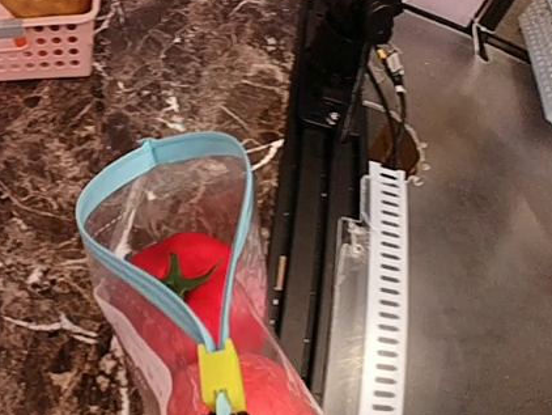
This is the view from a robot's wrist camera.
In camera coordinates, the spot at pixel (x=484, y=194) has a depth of 46.1 centimeters.
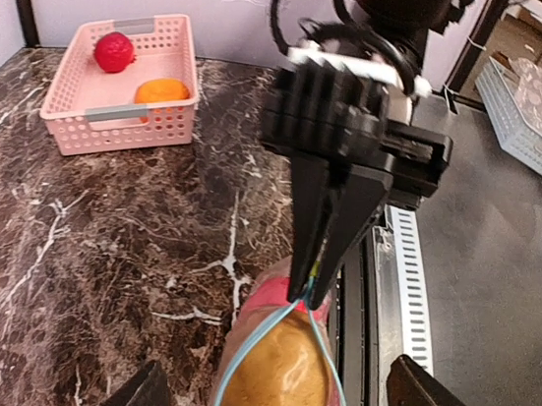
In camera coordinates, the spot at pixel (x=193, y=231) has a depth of 37.9 centimeters.
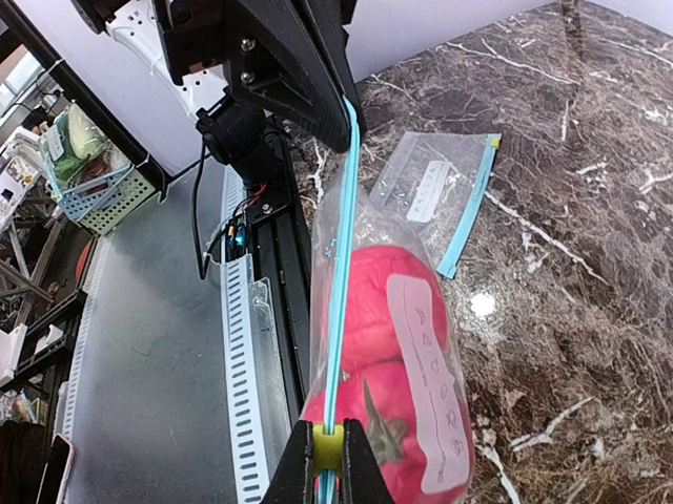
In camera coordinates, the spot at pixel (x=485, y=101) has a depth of 43.1 centimeters.
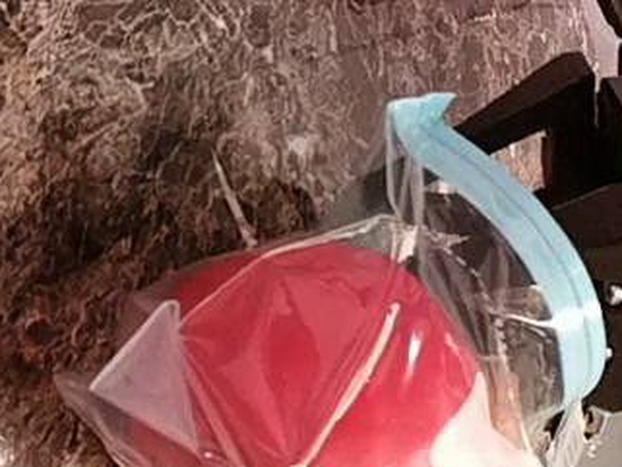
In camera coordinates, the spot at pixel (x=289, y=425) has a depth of 11.0 centimeters.
